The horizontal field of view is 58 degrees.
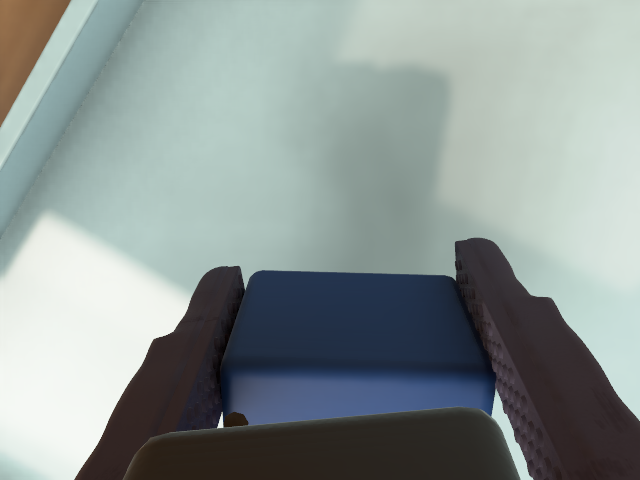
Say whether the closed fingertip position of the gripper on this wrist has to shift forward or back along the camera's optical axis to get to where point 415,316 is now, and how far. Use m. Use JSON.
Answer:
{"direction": "back", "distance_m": 0.027}

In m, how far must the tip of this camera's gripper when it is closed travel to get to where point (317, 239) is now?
0.055

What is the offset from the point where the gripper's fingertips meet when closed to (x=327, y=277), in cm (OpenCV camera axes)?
(-0.6, -0.1, -0.7)

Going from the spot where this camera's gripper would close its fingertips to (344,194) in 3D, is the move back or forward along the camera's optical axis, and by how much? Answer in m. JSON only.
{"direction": "forward", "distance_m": 0.046}

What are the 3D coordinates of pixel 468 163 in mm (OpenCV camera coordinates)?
(53, -27, 208)

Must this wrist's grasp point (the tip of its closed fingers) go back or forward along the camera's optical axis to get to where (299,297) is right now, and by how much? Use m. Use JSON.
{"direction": "back", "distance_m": 0.018}

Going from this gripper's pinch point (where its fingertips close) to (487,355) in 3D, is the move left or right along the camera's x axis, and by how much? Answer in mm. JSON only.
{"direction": "right", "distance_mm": 28}

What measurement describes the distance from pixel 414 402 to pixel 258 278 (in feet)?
0.187

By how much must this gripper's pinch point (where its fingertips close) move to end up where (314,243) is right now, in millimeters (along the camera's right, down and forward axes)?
(-11, -10, 53)

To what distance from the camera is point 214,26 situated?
0.193 metres

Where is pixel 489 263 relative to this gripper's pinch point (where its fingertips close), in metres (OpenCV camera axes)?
(0.034, -0.005, -0.024)

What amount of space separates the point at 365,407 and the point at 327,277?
1.78 inches

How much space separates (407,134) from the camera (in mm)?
205

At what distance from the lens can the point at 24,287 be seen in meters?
0.231

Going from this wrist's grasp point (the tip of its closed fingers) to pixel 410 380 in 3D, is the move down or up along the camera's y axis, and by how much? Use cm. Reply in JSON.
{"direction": "down", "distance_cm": 1.8}

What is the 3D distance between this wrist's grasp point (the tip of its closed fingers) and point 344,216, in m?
0.053

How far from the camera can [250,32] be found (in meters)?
0.194

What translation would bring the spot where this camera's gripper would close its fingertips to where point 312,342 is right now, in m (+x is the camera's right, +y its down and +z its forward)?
(-0.010, 0.012, -0.038)

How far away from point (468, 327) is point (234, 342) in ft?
0.179

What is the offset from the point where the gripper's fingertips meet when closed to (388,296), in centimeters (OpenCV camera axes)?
(0.9, 0.3, -1.7)
